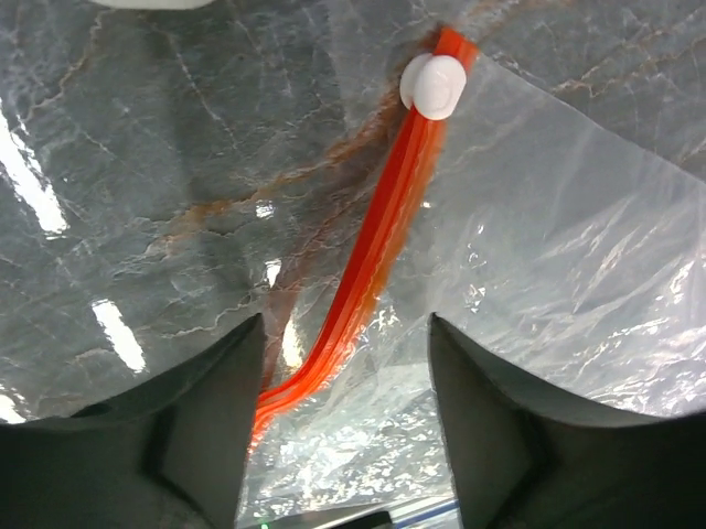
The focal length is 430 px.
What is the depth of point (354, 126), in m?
0.12
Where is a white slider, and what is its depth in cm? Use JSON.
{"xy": [432, 83], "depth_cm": 11.4}
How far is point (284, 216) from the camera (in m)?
0.14
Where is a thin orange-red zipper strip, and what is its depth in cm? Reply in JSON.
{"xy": [408, 171], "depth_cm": 12.4}
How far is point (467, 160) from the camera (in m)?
0.14
